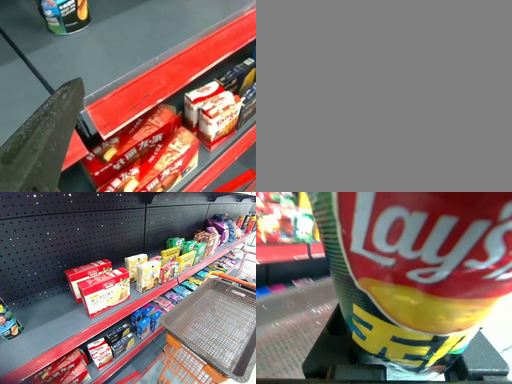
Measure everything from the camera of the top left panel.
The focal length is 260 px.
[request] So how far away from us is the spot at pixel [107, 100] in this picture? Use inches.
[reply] roughly 11.0 in
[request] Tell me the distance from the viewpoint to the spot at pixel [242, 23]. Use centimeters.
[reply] roughly 36.2 cm
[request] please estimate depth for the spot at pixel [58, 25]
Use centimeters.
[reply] roughly 34.9 cm
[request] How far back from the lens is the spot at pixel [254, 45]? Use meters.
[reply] roughly 0.820 m
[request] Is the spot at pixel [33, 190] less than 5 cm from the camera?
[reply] no
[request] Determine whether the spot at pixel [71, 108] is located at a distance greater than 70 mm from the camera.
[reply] yes
